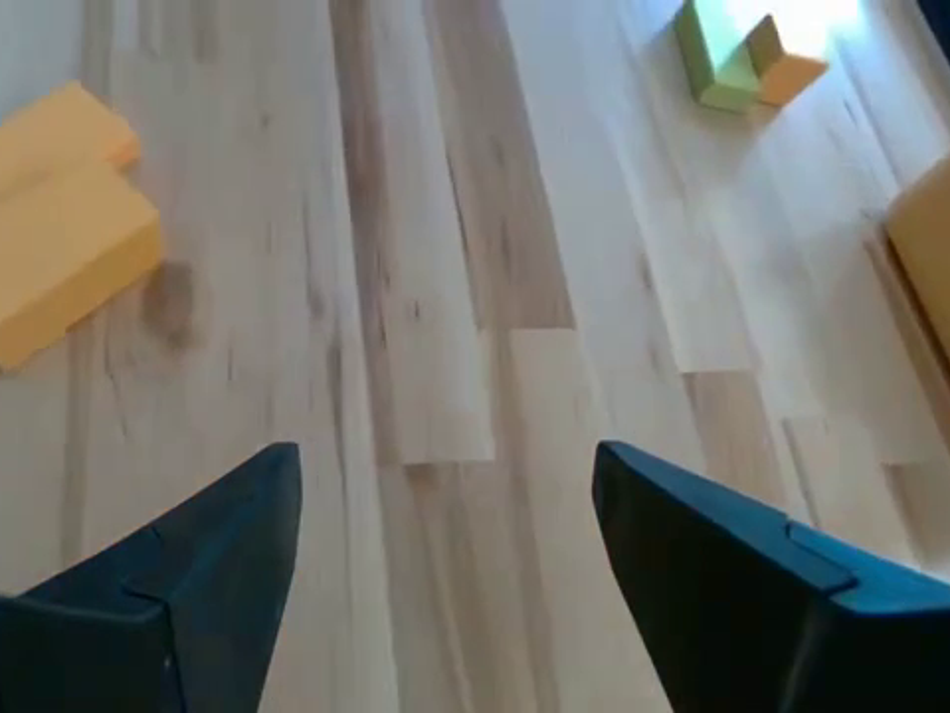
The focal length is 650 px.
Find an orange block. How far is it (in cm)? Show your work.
Position in the image: (32, 266)
Opposite edges: (6, 200), (83, 315)
Size in the image = sqrt((83 - 6)^2 + (315 - 200)^2) = 138 px
Physical size: about 3.8 cm
Depth = focal length * physical size / size in the image = 650 * 3.8 / 138 = 17.9 cm
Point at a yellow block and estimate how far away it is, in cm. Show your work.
Position in the image: (788, 36)
Opposite edges: (755, 64), (826, 45)
Size in the image = sqrt((826 - 755)^2 + (64 - 45)^2) = 73 px
Physical size: about 3.6 cm
Depth = focal length * physical size / size in the image = 650 * 3.6 / 73 = 32.1 cm
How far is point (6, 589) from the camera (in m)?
0.171
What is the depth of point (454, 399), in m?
0.228
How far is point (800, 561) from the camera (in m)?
0.064
